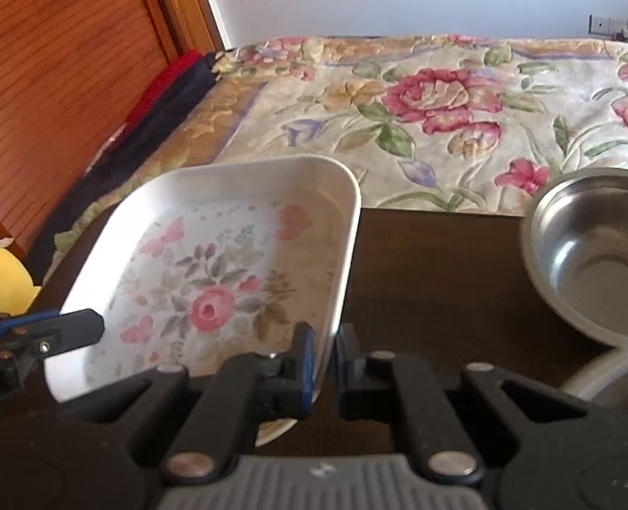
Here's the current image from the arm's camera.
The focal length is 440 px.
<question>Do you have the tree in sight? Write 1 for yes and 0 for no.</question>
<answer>0</answer>
